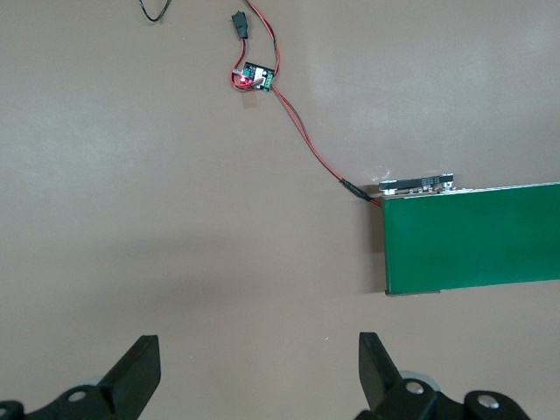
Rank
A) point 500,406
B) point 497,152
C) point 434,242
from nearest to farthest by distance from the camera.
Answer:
point 500,406
point 434,242
point 497,152

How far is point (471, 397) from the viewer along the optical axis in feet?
0.326

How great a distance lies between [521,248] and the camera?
50.6cm

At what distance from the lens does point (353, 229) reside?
22.86 inches

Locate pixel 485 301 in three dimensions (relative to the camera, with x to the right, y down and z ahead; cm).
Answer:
(35.8, 15.5, 59.4)

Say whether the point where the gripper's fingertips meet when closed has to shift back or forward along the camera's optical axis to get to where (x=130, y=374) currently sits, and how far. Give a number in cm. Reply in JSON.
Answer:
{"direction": "back", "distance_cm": 4.3}

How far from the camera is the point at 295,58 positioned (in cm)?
54.3

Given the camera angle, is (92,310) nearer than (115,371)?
No

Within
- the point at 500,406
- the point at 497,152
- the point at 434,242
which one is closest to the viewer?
the point at 500,406

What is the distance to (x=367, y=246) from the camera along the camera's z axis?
1.916ft

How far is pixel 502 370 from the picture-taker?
613mm

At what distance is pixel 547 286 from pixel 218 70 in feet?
2.208

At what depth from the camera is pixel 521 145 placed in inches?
21.82

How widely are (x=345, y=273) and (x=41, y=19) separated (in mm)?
649

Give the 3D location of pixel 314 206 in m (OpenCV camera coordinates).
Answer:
(0.054, -0.013, 0.576)

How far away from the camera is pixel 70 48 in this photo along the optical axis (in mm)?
547

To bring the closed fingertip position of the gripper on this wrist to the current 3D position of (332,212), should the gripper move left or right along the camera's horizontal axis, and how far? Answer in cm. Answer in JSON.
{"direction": "right", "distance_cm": 9.5}

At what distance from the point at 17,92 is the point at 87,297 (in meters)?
0.366

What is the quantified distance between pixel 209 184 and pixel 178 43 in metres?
0.231

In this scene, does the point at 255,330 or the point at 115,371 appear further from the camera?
the point at 255,330

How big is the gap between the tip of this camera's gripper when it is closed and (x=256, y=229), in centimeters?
42.3

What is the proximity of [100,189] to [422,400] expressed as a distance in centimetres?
60.6

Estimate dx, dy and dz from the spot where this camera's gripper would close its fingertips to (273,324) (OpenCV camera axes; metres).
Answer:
(-0.006, 0.136, 0.444)

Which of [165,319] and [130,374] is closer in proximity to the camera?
[130,374]

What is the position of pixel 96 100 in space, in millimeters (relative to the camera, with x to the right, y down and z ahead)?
(-309, -189, 558)

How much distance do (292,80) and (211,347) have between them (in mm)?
488

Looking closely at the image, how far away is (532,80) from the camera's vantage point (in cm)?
53.9
